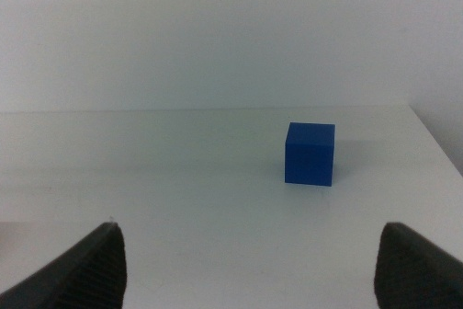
Where along the depth axis is the blue cube located at [311, 137], counting from the camera (mm)? Answer in JSON.
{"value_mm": 441}
how far left or right do the fingers have to go to be in line with the blue cube located at [311, 137]
Use mm. Answer in JSON. Count right as positive.
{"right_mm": 80}
